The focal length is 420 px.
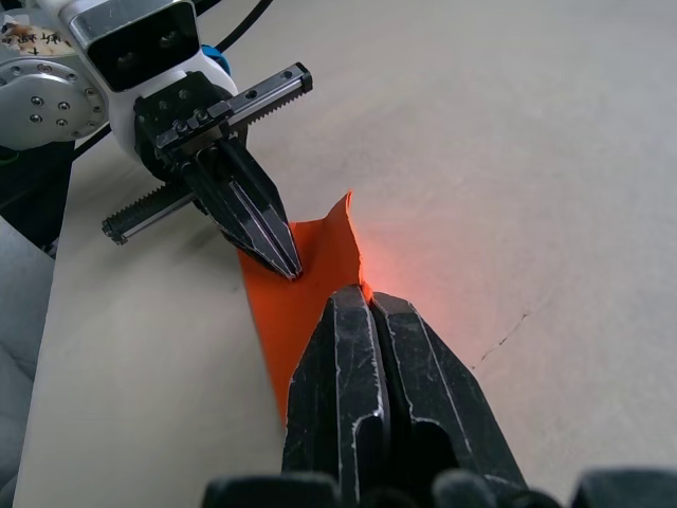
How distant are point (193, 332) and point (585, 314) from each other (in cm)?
15.0

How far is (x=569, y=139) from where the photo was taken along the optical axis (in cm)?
16.1

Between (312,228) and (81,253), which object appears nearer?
(312,228)

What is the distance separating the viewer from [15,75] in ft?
0.628

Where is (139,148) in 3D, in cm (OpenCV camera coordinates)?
(-9.3, -4.8, 19.1)

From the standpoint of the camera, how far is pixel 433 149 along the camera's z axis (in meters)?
0.192

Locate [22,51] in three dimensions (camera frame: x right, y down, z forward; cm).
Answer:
(-14.5, -9.2, 18.7)

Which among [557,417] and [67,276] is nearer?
[557,417]

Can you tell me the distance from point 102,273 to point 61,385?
68 mm

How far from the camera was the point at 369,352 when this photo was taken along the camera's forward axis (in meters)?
0.068

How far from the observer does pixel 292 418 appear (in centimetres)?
6.2

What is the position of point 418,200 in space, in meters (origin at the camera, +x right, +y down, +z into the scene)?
(0.033, -0.021, 0.176)

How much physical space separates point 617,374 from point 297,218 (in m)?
0.139

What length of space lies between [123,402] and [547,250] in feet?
0.571

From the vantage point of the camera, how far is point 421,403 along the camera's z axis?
0.060 m

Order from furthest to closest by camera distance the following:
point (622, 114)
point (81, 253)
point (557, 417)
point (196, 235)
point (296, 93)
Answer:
point (81, 253)
point (196, 235)
point (296, 93)
point (622, 114)
point (557, 417)

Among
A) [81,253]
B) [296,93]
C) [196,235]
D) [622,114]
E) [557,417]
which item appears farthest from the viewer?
[81,253]

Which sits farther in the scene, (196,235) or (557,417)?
(196,235)

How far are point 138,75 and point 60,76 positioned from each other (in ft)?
0.202

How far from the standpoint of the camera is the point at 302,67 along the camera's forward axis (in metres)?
0.193

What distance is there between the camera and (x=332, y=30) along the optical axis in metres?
0.334

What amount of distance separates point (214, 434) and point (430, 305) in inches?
3.49

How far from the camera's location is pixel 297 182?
0.716 feet
